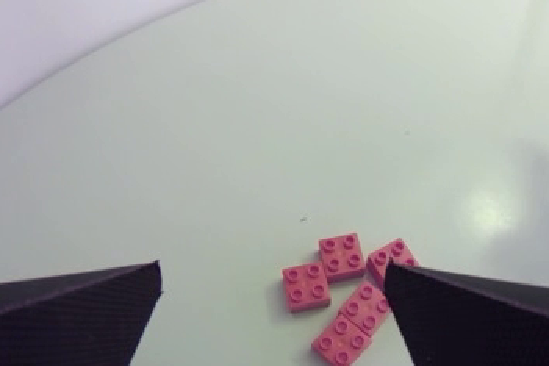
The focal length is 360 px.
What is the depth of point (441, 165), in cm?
32.0
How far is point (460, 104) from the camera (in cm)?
36.2
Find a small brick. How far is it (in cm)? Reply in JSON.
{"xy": [340, 251], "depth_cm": 26.7}
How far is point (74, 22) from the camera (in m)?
0.51
